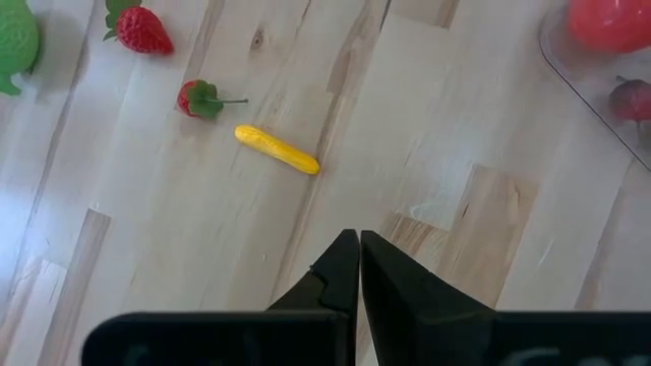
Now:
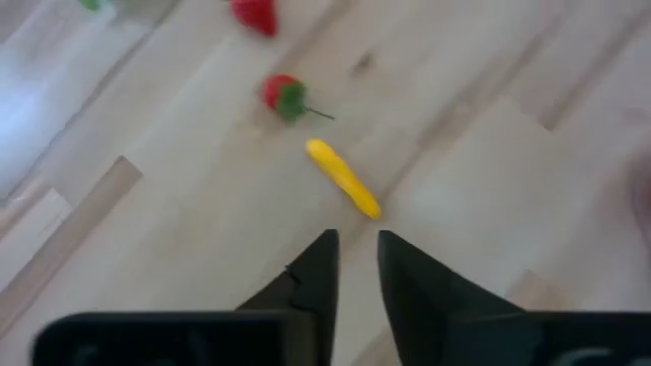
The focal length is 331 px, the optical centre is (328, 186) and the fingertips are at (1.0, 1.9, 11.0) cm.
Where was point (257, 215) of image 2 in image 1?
[217, 212]
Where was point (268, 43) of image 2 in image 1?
[171, 60]
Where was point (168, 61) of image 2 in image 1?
[95, 113]
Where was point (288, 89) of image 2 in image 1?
[194, 91]
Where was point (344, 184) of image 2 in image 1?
[279, 154]
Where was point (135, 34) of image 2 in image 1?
[60, 101]
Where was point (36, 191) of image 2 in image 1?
[32, 268]
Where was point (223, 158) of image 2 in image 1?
[170, 175]
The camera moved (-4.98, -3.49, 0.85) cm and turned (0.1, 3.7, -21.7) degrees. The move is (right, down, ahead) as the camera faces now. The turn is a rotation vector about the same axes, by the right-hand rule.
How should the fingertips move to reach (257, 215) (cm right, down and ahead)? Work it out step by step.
In image 1: (217, 212)
Lens distortion: small
Without the rotation = (217, 212) rotated by (-0.1, -3.7, 21.7) degrees = (191, 165)
Shift in x = 191 - 257 = -66 px
Pixels from centre = 191 - 328 = -137 px
Depth = (focal length · move right - pixels from centre · move ahead) / shift = (331 · (-4.98) - (-137) · 0.85) / (-66) = (-1648.38 - (-116.45)) / (-66) = -1531.93 / (-66) = 23.2 cm
Right of the camera = (x - centre x) · depth / focal length = (257 - 328) · 23.2 / 331 = -5.0 cm
Down from the camera = (y - centre y) · depth / focal length = (215 - 186) · 23.2 / 331 = 2.0 cm
From the fingertips = (right, down, depth) - fingertips = (-5.0, 2.0, 23.2) - (1.0, 1.9, 11.0) = (-6.0, 0.1, 12.2) cm
Would closing now pinch that exact spot? no
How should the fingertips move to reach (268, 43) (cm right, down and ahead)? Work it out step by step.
In image 1: (171, 60)
Lens distortion: small
Without the rotation = (171, 60) rotated by (-0.1, -3.7, 21.7) degrees = (205, 3)
Shift in x = 205 - 268 = -63 px
Pixels from centre = 205 - 328 = -123 px
Depth = (focal length · move right - pixels from centre · move ahead) / shift = (331 · (-4.98) - (-123) · 0.85) / (-63) = (-1648.38 - (-104.55)) / (-63) = -1543.83 / (-63) = 24.5 cm
Right of the camera ≈ -4.5 cm
Down from the camera ≈ -10.7 cm
From the fingertips = (right, down, depth) - fingertips = (-4.5, -10.7, 24.5) - (1.0, 1.9, 11.0) = (-5.5, -12.6, 13.5) cm
Would closing now pinch that exact spot? no
